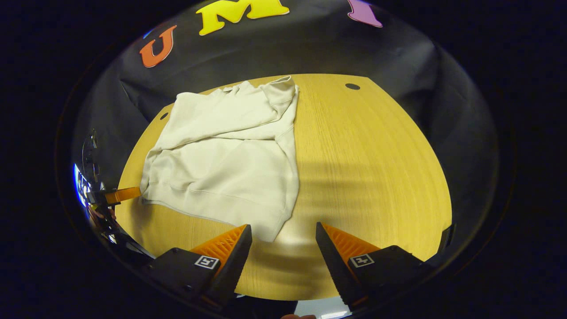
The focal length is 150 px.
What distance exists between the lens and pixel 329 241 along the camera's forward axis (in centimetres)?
10.3

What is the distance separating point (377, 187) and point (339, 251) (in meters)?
0.17

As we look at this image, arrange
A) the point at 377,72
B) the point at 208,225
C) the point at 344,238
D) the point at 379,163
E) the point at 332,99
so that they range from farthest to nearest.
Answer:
the point at 377,72 > the point at 332,99 > the point at 379,163 > the point at 208,225 > the point at 344,238

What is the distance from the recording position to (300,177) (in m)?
0.23

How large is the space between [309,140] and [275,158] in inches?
3.26

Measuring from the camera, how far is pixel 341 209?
0.19m

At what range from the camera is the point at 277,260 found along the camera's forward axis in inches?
6.32

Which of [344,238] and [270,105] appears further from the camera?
[270,105]

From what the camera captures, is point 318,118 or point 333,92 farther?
point 333,92

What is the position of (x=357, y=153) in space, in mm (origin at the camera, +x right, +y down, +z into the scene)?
(140, -21, 245)

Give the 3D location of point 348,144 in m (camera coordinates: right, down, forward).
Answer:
(0.127, -0.041, 0.259)

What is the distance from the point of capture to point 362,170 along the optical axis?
0.23 m

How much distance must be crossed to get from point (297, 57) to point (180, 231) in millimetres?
708

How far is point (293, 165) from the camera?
236mm

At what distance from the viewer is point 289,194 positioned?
21.3 centimetres

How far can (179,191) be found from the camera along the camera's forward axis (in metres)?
0.22

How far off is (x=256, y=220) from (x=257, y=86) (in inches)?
19.85

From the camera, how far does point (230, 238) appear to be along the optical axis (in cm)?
11.0

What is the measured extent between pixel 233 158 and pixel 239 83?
1.573 ft

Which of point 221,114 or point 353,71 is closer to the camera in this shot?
point 221,114

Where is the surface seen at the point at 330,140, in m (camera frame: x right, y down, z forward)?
(0.091, -0.050, 0.269)

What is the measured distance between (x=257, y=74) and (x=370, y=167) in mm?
581

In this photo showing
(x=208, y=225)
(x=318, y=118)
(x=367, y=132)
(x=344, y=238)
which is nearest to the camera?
(x=344, y=238)
